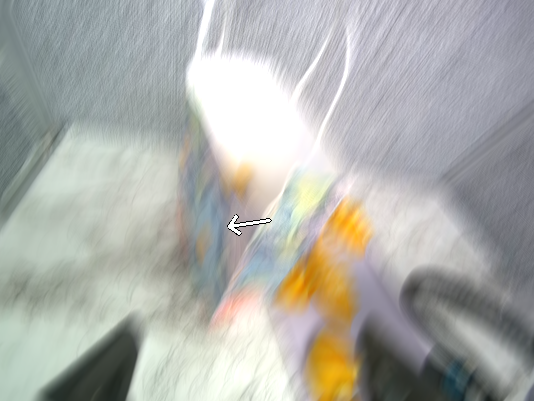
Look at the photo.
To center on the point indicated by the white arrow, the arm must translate left.
